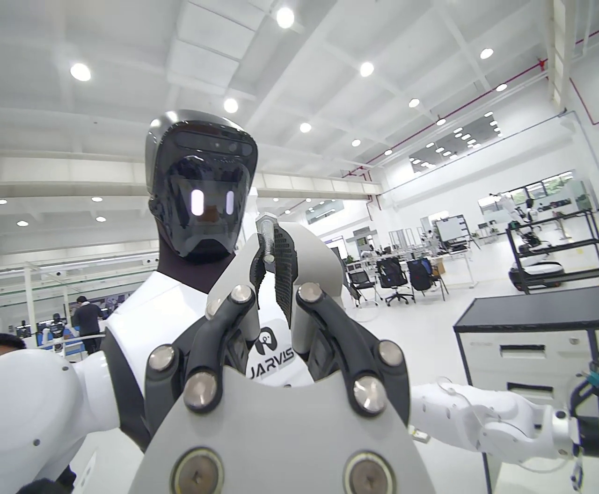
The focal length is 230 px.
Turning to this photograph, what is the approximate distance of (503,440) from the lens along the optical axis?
0.299 m

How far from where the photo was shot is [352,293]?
496.6cm

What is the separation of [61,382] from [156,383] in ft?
1.011

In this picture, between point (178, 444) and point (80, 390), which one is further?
point (80, 390)

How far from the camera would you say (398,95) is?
14.745ft

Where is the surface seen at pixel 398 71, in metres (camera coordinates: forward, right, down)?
(3.953, 2.128, -3.121)

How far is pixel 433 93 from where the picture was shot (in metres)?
4.607

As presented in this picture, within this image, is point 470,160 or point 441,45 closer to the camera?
point 441,45

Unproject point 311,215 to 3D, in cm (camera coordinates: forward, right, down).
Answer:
(725.7, 81.0, -72.4)

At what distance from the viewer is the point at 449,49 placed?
3621 millimetres

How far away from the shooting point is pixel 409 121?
5485 millimetres

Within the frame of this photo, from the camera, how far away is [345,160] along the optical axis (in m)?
6.711

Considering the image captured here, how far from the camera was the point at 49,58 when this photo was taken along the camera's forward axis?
2.649 m

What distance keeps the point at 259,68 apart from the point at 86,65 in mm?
2467

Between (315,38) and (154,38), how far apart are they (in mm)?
2186

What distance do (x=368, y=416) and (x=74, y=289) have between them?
7.371 metres

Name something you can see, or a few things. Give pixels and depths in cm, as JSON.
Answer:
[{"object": "threaded metal bolt", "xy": [266, 236], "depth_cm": 12.8}]

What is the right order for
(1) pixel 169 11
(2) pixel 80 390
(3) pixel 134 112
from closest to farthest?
(2) pixel 80 390 → (1) pixel 169 11 → (3) pixel 134 112
